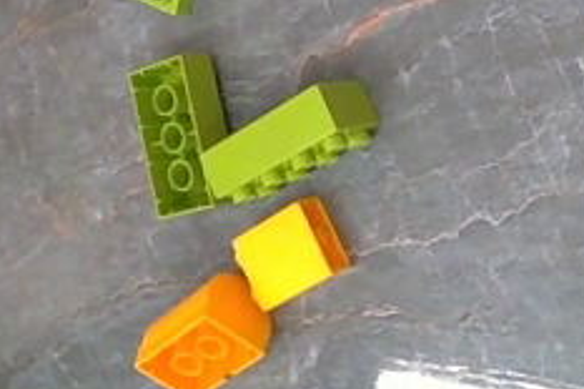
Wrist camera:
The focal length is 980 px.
If the lime-green brick at (174, 94) slid sideways at a constant speed, which way, left or right, would get it out of the photo sooner? Return JSON.
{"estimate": "left"}

If you slide a card upward over the picture from the bottom, which of the lime-green brick at (174, 94) or the rectangular orange plastic brick at (211, 337) disappears sooner? Return JSON.
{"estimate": "the rectangular orange plastic brick"}

If you faced the camera, which of your ears, left or right, would be nearer to the lime-green brick at (174, 94)? Return JSON.
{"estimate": "right"}

